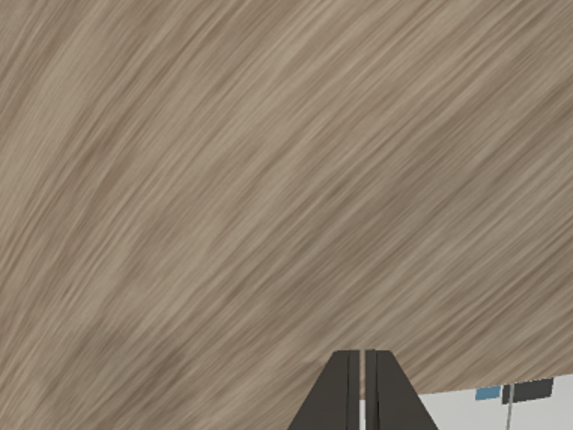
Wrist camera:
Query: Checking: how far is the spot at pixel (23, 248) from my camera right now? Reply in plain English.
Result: The spot at pixel (23, 248) sits 0.116 m from the camera.
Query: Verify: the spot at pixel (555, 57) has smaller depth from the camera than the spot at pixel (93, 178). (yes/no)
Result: Yes
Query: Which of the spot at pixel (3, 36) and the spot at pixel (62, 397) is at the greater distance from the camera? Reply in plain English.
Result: Checking the spot at pixel (3, 36) against the spot at pixel (62, 397), the farther from the camera turns out to be the spot at pixel (62, 397).
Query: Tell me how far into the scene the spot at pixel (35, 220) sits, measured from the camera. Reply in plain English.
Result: The camera's distance to the spot at pixel (35, 220) comes out to 0.112 m.
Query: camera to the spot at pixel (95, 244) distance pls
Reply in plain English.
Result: Measured from the camera, the spot at pixel (95, 244) is 0.112 m away.
